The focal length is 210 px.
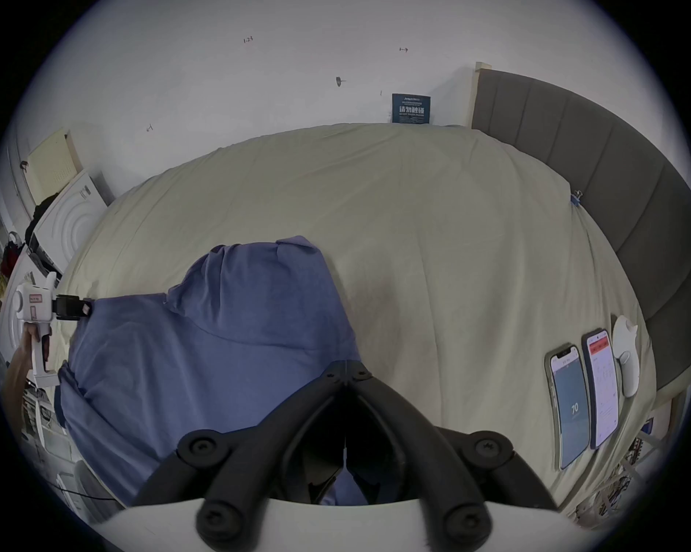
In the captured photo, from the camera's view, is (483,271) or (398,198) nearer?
(483,271)

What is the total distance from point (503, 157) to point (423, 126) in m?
0.38

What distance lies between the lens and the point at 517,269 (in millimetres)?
205

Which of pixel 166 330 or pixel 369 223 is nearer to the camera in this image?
pixel 166 330

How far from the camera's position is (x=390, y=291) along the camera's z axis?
205 millimetres

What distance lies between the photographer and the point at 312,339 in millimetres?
168

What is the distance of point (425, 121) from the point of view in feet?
2.38

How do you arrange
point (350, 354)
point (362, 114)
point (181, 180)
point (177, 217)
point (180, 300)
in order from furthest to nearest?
point (362, 114), point (181, 180), point (177, 217), point (180, 300), point (350, 354)

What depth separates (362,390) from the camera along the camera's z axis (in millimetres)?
77

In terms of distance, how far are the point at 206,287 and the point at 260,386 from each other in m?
0.12

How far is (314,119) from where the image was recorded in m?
0.72

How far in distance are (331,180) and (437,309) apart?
0.28 metres

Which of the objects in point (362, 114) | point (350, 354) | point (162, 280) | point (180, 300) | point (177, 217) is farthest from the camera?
point (362, 114)

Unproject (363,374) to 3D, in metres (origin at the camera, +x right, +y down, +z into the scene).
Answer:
(0.008, 0.046, 0.090)

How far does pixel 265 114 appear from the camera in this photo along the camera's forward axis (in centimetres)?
66.7

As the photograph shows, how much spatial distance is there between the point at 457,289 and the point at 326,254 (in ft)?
0.50

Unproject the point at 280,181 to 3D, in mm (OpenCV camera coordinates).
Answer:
(-125, -182, 363)

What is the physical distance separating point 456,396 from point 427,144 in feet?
1.81

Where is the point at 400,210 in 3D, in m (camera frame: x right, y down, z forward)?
(0.078, -0.092, 0.277)

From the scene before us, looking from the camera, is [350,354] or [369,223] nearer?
[350,354]

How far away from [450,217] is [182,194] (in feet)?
2.03

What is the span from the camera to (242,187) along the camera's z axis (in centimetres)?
36.9

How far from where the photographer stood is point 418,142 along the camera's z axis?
1.503ft
